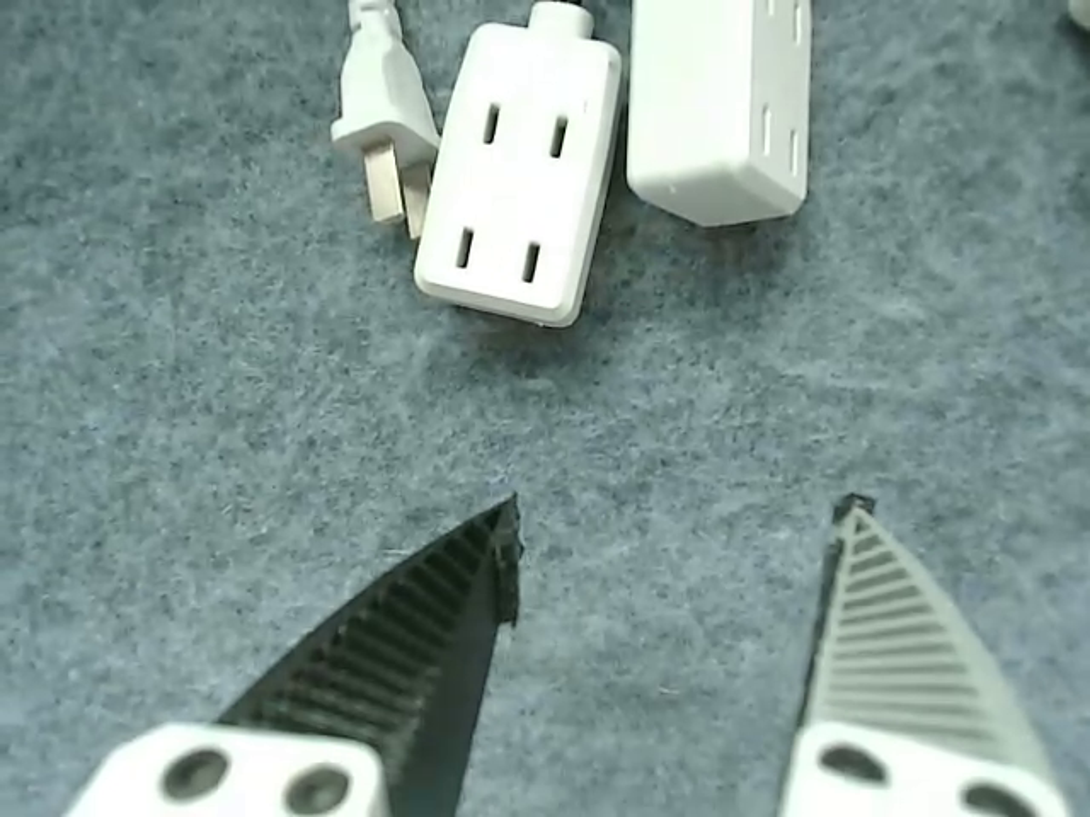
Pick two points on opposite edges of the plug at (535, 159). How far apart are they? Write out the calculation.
True size ≈ 2.9 cm
Opposite edges: (443, 139), (608, 175)
Size in pixels = √((608 − 443)² + (175 − 139)²) = 169 px
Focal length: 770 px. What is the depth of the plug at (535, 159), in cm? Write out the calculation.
Depth = focal length × true size ÷ size in pixels = 770 × 2.9 ÷ 169 = 13.2 cm
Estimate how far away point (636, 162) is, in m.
0.122
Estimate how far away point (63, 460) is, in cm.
17.4
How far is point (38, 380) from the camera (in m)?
0.174
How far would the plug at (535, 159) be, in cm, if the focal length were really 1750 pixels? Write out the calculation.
Depth = focal length × true size ÷ size in pixels = 1750 × 2.9 ÷ 169 = 30.0 cm
